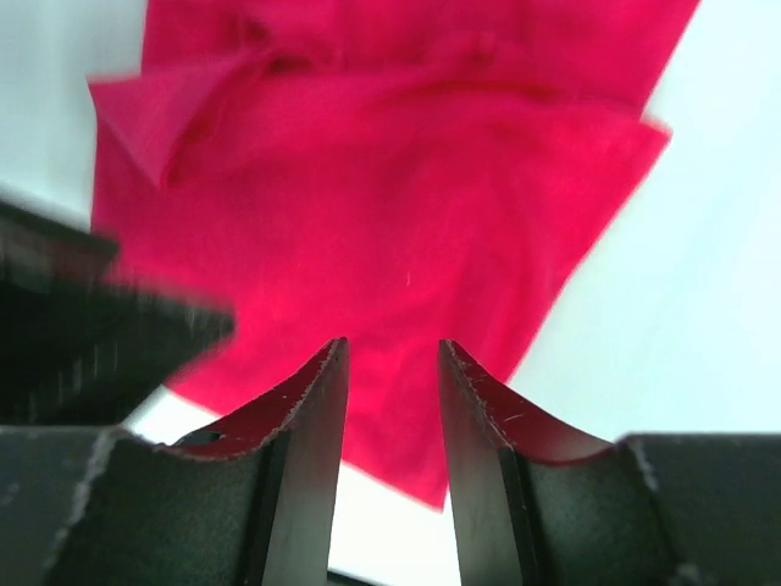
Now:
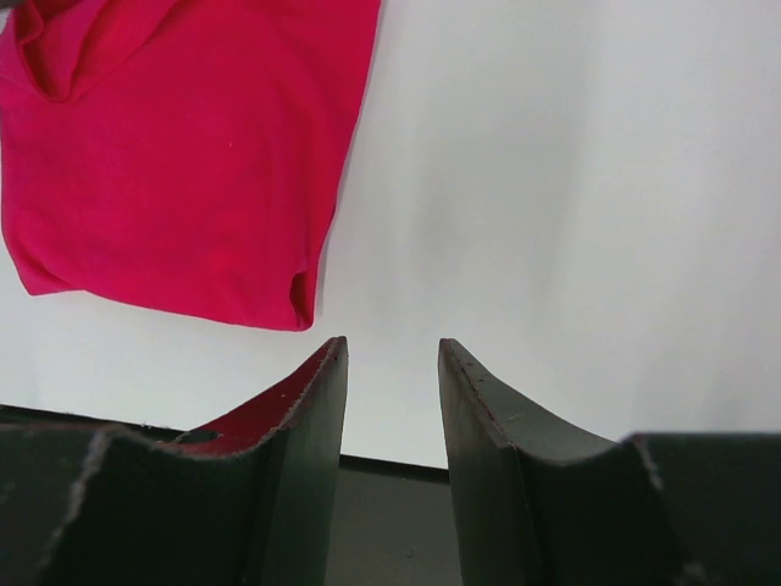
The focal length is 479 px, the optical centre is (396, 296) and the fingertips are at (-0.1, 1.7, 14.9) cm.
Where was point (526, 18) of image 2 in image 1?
out of view
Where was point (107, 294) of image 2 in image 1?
[209, 408]
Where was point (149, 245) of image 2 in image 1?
[276, 366]
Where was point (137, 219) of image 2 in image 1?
[266, 332]
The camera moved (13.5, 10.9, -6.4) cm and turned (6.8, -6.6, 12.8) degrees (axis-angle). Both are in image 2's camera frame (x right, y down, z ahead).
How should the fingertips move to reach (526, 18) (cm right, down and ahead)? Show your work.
Same point in image 1: out of view, so can't triangulate
Estimated depth ~ 27.7 cm
Right of the camera ~ 7.6 cm
Down from the camera ~ -16.3 cm
Offset = (right, down, depth) - fingertips = (7.6, -16.3, 27.7) - (-0.1, 1.7, 14.9) = (7.7, -18.0, 12.8) cm
Between the fingers? no
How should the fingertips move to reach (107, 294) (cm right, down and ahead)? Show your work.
Same point in image 1: (209, 408)
Lens distortion: small
Corrected for the turn = (209, 408) rotated by (-6.8, 6.6, -12.8) degrees = (299, 498)
Shift in y = 498 - 294 = 204 px
Pixels from centre = 498 - 296 = 202 px
Depth = (focal length * move down - pixels from centre * move ahead) / shift = (479 * 10.9 - 202 * (-6.4)) / 204 = (5221.1 - (-1292.8)) / 204 = 6513.9 / 204 = 31.9 cm
Right of the camera ~ -19.4 cm
Down from the camera ~ -0.1 cm
Offset = (right, down, depth) - fingertips = (-19.4, -0.1, 31.9) - (-0.1, 1.7, 14.9) = (-19.3, -1.8, 17.0) cm
Between the fingers? no
